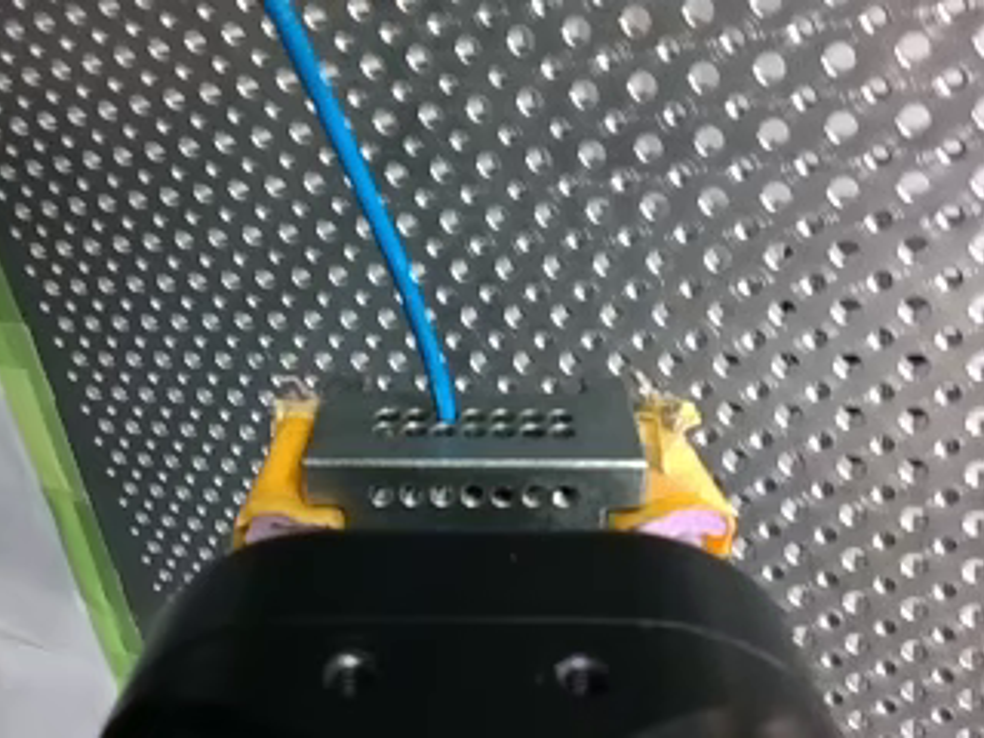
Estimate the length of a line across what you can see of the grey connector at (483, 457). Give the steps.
Real size ≈ 4.2 cm
Endpoints: (302, 463), (640, 452)
Size in the image = √((640 − 302)² + (463 − 452)²) = 338 px
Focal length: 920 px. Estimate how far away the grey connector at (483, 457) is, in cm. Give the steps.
Distance = focal length × real size ÷ size in the image = 920 × 4.2 ÷ 338 = 11.4 cm
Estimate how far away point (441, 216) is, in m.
0.358
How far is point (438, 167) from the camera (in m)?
0.351
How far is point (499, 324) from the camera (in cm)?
36.8
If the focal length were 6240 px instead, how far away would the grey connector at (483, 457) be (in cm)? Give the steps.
Distance = focal length × real size ÷ size in the image = 6240 × 4.2 ÷ 338 = 77.5 cm
